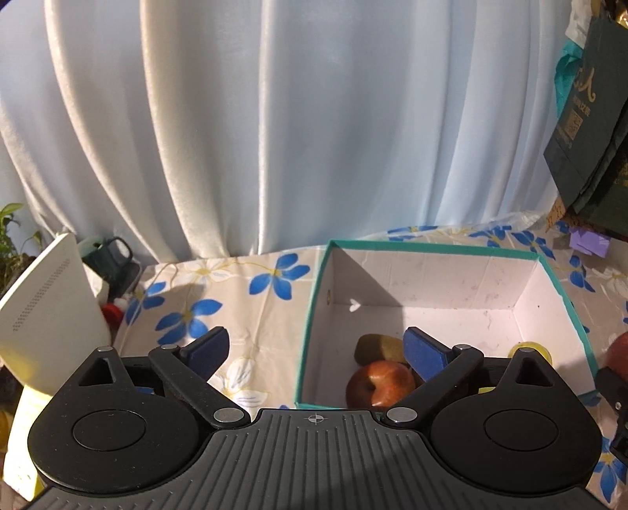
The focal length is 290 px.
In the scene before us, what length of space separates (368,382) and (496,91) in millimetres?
492

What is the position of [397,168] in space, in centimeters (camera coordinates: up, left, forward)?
(15.4, -14.2, 46.7)

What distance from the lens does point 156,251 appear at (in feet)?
1.54

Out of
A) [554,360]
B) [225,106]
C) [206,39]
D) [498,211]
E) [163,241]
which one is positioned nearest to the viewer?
[554,360]

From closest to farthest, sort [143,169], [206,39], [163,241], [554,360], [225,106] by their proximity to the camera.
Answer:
1. [554,360]
2. [206,39]
3. [225,106]
4. [143,169]
5. [163,241]

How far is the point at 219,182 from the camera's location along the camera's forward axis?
16.24 inches

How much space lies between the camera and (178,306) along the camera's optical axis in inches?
16.28

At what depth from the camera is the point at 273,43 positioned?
28.8 cm

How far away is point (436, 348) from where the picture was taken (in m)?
0.10

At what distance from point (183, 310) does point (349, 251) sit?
0.856 feet

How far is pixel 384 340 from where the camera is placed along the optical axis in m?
0.31

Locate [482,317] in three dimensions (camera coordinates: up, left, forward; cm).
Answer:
(-8.2, -23.7, 36.1)

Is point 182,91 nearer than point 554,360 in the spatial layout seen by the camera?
No

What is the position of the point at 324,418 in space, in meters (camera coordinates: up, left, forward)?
(-0.037, -0.002, 0.060)

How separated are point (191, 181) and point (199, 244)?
0.12 meters

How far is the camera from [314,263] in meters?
0.48

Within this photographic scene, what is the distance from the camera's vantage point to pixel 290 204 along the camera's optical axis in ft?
1.50

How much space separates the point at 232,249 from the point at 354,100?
1.033 ft

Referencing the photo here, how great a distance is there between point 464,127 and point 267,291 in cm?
42.8

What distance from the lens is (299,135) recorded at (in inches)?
15.19

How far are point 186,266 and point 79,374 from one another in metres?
0.45

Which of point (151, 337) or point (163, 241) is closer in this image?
point (151, 337)

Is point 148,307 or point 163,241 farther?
point 163,241
